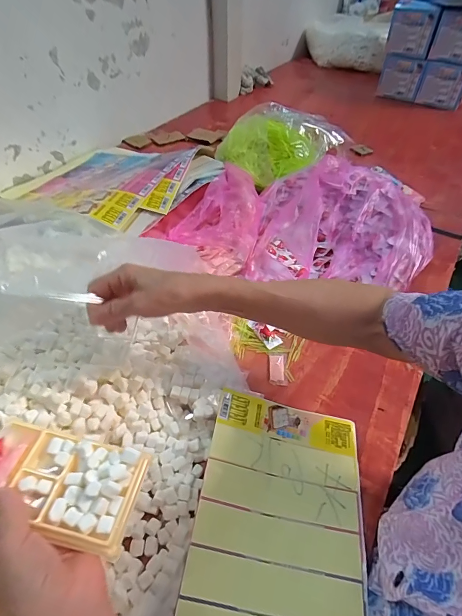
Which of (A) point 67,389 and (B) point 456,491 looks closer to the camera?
(B) point 456,491

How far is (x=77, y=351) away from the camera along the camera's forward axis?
0.444 meters

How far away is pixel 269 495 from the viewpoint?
383 mm

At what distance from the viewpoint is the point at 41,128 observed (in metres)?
0.842

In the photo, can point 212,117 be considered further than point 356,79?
No

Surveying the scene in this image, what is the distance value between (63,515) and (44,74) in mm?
921

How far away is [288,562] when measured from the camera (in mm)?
347

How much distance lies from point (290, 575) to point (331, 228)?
54.3cm

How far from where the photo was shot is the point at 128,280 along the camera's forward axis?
343mm

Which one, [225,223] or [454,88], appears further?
[454,88]

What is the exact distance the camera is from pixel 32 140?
83.8cm

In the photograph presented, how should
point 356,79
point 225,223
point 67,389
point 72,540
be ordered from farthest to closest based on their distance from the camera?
point 356,79 → point 225,223 → point 67,389 → point 72,540

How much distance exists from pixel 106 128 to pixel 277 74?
88.4cm

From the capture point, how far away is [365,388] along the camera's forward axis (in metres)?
0.484

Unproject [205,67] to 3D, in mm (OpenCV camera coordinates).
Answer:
(-95, -896, 1316)

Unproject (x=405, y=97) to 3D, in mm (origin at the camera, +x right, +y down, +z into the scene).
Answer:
(696, -837, 1408)

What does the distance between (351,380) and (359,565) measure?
8.41 inches

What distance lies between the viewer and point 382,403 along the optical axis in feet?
1.543

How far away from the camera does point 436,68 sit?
128.2cm

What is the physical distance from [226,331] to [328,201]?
35.1 cm

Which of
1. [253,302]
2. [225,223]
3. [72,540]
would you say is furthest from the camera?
[225,223]

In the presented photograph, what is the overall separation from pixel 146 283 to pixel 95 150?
0.819 meters

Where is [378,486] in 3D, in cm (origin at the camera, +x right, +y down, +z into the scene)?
(16.7, 20.2, 40.1)
